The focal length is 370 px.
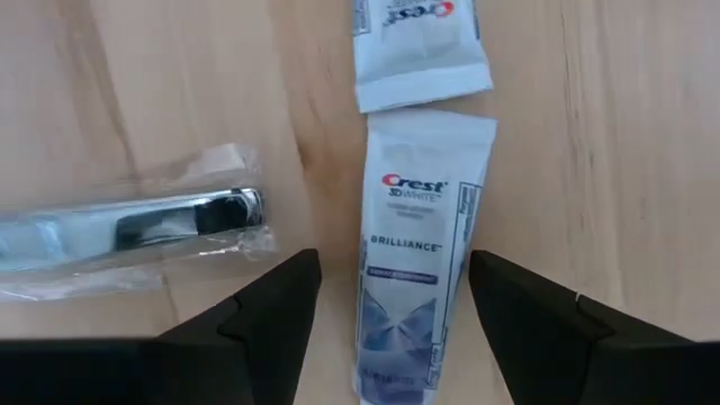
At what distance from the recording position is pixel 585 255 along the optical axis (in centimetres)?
11.2

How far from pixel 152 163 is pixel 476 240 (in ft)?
0.311

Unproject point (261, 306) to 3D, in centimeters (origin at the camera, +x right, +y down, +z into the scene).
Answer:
(-2.0, 2.0, 7.1)

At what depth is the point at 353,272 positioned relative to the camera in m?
0.108

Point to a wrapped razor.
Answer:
(134,230)

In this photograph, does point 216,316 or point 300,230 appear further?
point 300,230

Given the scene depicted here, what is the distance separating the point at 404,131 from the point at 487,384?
8.5 cm

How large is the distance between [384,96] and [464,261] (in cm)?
5.0

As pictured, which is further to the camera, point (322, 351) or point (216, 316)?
point (322, 351)

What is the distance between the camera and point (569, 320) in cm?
6.4

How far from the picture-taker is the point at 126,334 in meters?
0.106

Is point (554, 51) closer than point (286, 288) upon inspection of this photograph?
No

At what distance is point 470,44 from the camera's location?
0.308 ft

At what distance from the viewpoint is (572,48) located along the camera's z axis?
0.102 meters

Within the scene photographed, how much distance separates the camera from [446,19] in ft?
0.301

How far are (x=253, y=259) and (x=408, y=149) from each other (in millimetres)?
54

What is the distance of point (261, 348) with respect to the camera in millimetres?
66

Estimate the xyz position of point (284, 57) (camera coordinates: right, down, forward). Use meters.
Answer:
(-0.021, -0.040, 0.098)
